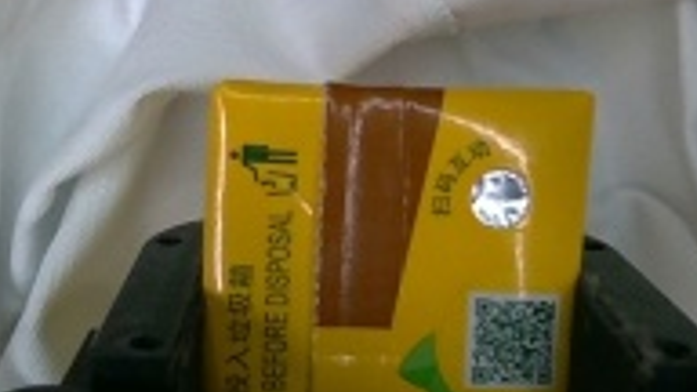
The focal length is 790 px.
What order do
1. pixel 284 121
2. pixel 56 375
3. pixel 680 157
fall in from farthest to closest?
pixel 680 157, pixel 56 375, pixel 284 121

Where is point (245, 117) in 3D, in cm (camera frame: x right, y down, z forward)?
(-1.1, -0.8, 8.2)

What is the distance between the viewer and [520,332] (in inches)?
3.37

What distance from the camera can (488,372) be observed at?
0.280ft

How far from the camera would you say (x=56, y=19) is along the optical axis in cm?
15.4

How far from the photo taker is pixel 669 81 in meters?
0.177

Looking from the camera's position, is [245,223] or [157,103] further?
[157,103]

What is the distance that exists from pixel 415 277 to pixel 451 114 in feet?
0.058

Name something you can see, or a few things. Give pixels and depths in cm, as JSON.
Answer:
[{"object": "yellow drink carton", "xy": [393, 368], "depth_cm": 8.5}]

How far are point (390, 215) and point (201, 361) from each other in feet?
0.083

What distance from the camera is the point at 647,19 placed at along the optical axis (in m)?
0.173

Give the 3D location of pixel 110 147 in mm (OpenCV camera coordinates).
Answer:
(-45, -9, 146)

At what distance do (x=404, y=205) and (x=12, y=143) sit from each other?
101mm

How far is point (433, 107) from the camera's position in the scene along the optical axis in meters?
0.084

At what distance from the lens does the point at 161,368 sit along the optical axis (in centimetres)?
7.0

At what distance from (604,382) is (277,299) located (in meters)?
0.034

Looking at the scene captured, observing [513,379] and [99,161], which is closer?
[513,379]

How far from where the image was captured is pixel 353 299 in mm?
84
